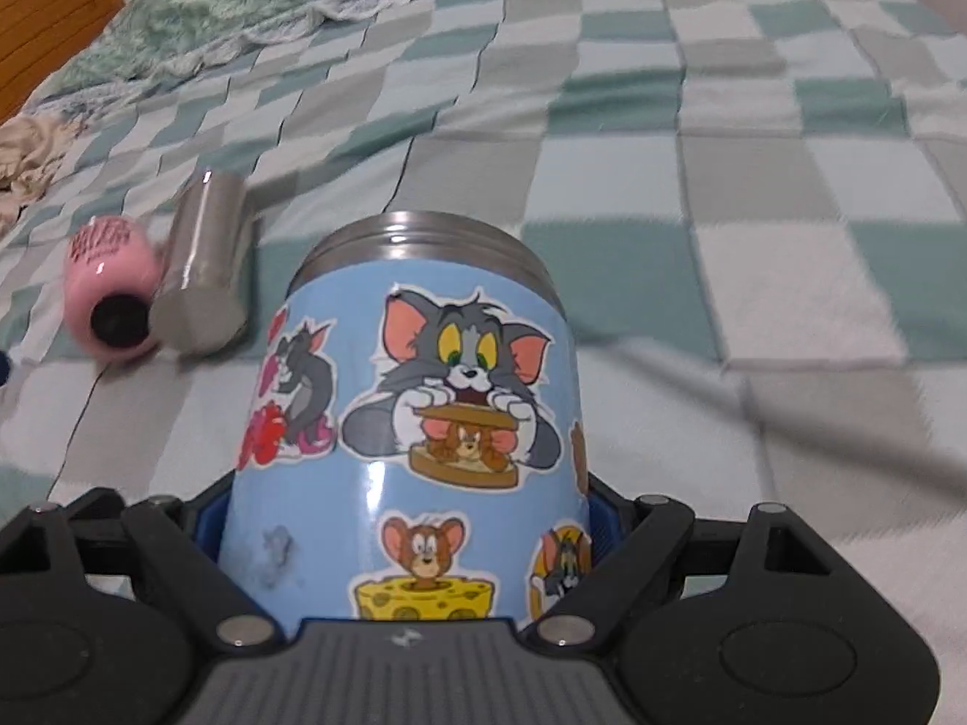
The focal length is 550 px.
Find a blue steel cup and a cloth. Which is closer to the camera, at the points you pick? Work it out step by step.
Blue steel cup: pixel (413, 465), depth: about 8.0 cm
Cloth: pixel (738, 151), depth: about 30.0 cm
Compare the depths: 8.0 < 30.0
Closer: blue steel cup
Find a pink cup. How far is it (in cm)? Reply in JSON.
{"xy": [112, 264], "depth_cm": 32.3}
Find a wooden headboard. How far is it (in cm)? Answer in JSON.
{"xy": [10, 42], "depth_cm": 114.8}
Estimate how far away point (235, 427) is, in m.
0.281
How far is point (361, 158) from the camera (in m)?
0.421
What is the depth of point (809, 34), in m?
0.364
